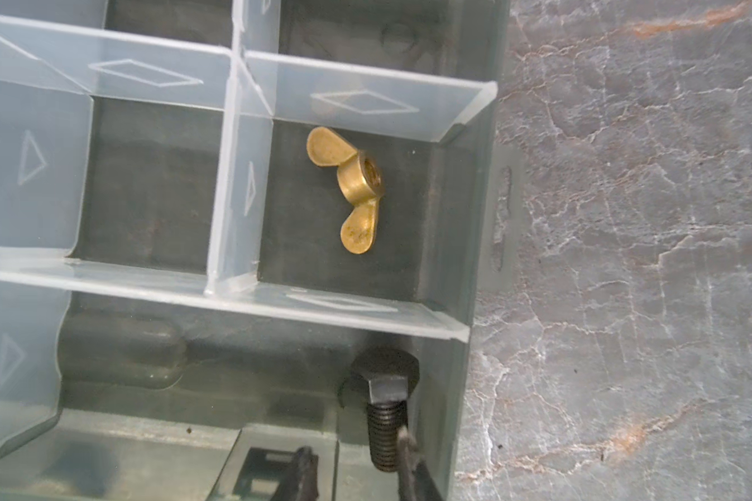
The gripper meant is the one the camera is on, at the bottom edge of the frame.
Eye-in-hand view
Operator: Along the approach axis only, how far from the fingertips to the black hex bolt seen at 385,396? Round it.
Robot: 4 centimetres.
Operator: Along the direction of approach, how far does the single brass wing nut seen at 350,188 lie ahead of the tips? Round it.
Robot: That'd be 8 centimetres.
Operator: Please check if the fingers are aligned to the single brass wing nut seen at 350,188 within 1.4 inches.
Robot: No
